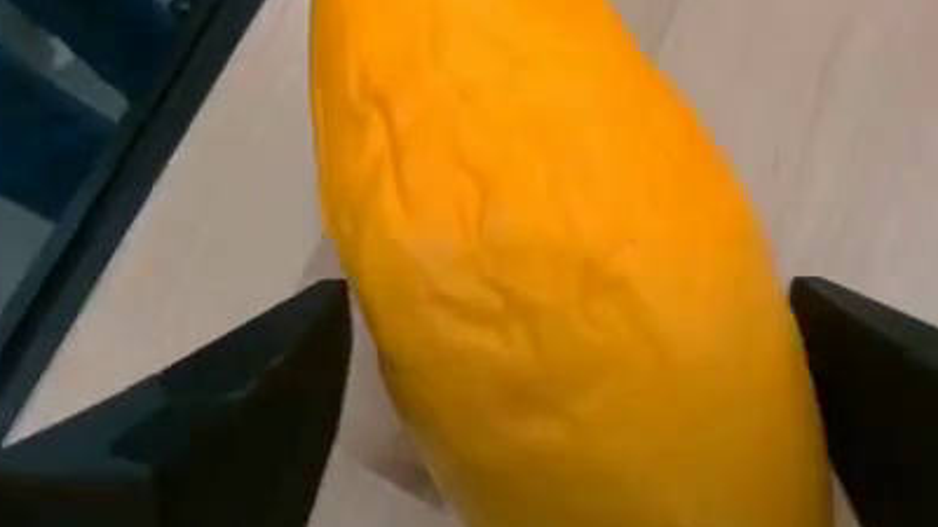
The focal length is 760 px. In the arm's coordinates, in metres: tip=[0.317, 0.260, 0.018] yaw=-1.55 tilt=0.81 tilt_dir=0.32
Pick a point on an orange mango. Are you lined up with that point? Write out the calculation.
Orange mango: pixel (547, 258)
Spot straight below the gripper: (566, 306)
Gap right in the picture ≈ 0.005 m (measured parallel to the ground, though from here the point appears left of the landing spot)
Gap up in the picture ≈ -0.003 m
Picture right, in the arm's axes = (cos(yaw), sin(yaw)) = (cos(-1.55), sin(-1.55)) = (0.021, -1.000)
Picture up, in the arm's axes = (-sin(yaw), cos(yaw)) = (1.000, 0.021)
Move = gap right · picture right + gap up · picture up = 0.005 · (0.021, -1.000) + (-0.003) · (1.000, 0.021) = (-0.003, -0.005) m
Target = tip + move = (0.317, 0.260) + (-0.003, -0.005) = (0.314, 0.255) m
Distance to move = √((-0.003)² + (-0.005)²) = 0.006 m
Lined up (within 0.02 m)? 0.006 < 0.02, so yes
